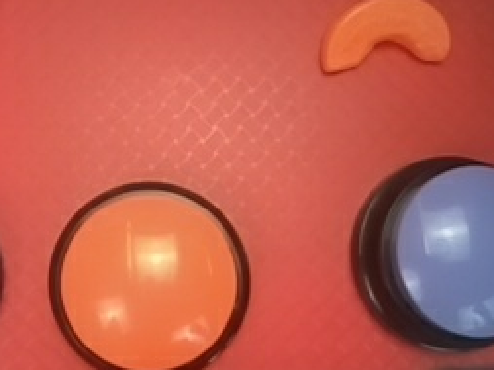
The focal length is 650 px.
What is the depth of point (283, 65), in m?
0.308
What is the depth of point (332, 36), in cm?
30.1
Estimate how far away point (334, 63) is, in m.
0.303
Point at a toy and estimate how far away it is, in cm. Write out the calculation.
Position in the image: (383, 32)
Endpoints: (325, 38), (448, 24)
Apparent size = √((448 - 325)² + (38 - 24)²) = 124 px
True size ≈ 5.9 cm
Depth = focal length × true size / apparent size = 650 × 5.9 / 124 = 30.9 cm
